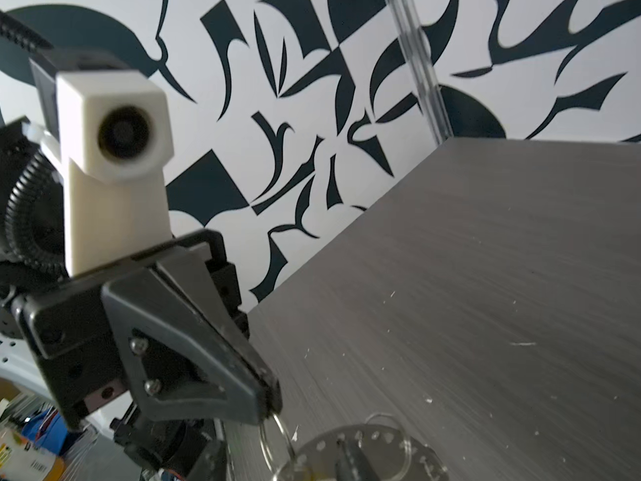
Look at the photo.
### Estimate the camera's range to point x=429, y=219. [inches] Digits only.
24.8

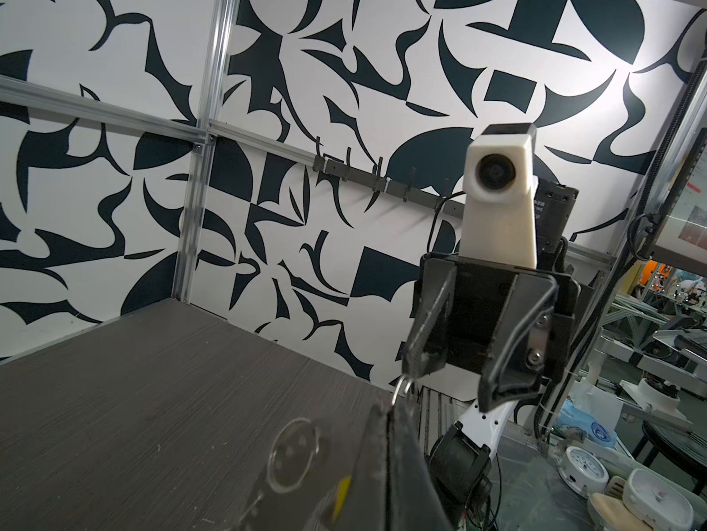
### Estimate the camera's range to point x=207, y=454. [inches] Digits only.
19.6

